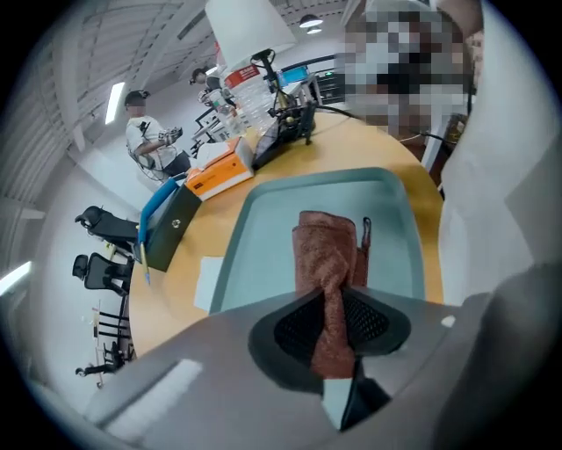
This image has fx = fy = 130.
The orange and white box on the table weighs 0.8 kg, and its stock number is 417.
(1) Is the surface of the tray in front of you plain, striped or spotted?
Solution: Plain
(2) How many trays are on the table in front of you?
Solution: One
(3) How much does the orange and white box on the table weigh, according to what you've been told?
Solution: 0.8 kg
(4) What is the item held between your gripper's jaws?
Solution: A brown cloth
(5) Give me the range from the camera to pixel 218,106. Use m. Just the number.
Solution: 0.362
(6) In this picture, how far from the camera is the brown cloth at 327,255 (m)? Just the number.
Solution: 0.123
